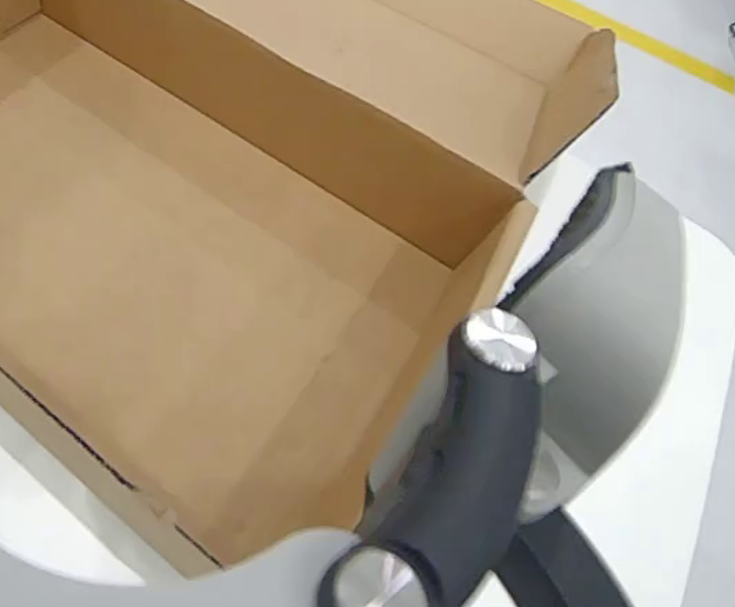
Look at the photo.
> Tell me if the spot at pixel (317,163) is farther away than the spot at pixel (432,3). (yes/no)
no
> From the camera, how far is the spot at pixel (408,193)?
~14.6 in
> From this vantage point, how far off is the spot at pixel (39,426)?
~10.4 in
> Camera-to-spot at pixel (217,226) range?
~14.0 in
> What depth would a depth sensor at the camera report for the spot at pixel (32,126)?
~13.5 in
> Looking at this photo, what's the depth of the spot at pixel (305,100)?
~14.0 in
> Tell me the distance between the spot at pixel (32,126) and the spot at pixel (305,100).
~6.3 in
